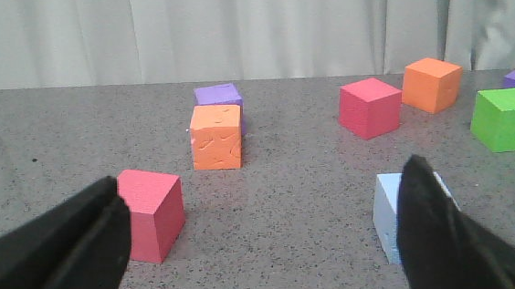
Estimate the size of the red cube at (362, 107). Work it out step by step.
True size ≈ 8.2 cm
Endpoints: (340, 107), (399, 109)
Apparent size = √((399 - 340)² + (109 - 107)²) = 59 px
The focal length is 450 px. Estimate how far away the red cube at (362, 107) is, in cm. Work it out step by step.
Depth = focal length · true size / apparent size = 450 · 8.2 / 59 = 62.5 cm
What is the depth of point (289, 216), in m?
0.485
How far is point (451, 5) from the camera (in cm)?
77.4
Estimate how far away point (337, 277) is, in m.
0.409
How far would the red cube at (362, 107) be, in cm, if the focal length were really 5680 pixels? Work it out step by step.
Depth = focal length · true size / apparent size = 5680 · 8.2 / 59 = 789.4 cm
